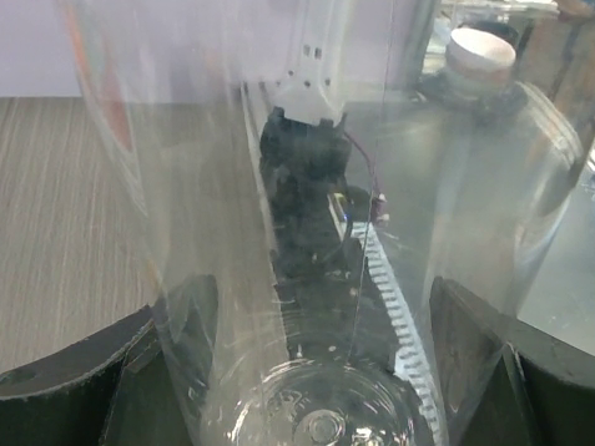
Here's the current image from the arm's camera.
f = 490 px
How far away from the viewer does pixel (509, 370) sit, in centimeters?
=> The camera is separated from pixel (509, 370) by 8.1 cm.
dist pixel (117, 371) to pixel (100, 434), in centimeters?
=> A straight line from pixel (117, 371) to pixel (100, 434) would be 1.0 cm long.
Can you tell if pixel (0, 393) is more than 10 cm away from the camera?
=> Nope
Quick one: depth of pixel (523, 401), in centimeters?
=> Relative to the camera, pixel (523, 401) sits at a depth of 7.5 cm.
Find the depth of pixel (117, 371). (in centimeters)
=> Pixel (117, 371) appears at a camera distance of 8.1 cm.
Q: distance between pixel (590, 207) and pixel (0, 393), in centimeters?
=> A string stretched from pixel (590, 207) to pixel (0, 393) would measure 73.5 cm.
